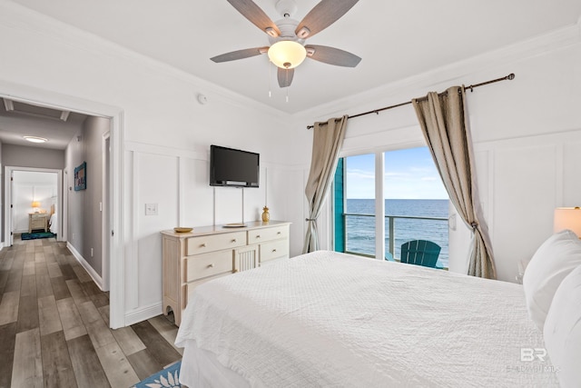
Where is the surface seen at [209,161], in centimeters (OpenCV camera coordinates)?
(-102, -41, 321)

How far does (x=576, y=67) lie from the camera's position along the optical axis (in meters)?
2.14

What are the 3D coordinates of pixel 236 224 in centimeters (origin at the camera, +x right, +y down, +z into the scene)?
(-68, 39, 324)

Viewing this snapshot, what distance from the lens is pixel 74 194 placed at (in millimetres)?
5379

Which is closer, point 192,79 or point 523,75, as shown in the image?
point 523,75

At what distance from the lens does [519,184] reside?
237 centimetres

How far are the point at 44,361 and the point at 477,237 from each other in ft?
12.5

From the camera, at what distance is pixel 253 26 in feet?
6.87

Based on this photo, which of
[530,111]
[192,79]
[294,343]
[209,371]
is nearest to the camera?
[294,343]

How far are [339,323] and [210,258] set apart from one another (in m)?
1.91

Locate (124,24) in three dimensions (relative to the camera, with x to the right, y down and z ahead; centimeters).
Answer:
(-135, -138, 209)

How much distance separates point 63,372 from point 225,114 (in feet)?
9.60

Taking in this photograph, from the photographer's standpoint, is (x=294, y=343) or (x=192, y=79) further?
(x=192, y=79)

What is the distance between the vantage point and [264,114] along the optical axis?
399 cm

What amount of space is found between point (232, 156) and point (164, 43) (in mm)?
1392

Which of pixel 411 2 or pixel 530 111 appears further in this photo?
pixel 530 111

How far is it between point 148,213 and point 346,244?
2733 mm

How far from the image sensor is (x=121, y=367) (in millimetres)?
1882

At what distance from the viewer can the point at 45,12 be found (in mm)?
1936

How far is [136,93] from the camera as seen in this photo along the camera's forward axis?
8.47 ft

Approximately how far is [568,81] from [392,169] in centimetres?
167

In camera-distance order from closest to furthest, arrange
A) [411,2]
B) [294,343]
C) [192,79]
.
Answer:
[294,343] → [411,2] → [192,79]

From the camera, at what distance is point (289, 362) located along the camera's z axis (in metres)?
0.98
